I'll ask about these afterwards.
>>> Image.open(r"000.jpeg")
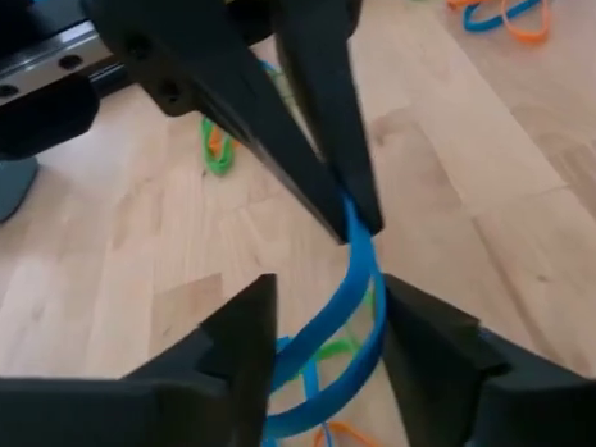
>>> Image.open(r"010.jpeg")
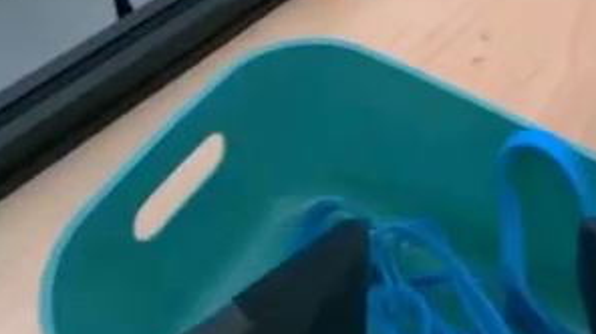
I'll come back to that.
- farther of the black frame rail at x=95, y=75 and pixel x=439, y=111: black frame rail at x=95, y=75
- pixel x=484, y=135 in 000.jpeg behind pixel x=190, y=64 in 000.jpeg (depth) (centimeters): 13.6
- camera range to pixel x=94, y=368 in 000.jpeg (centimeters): 23.9
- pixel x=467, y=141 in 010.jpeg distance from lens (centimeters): 16.9
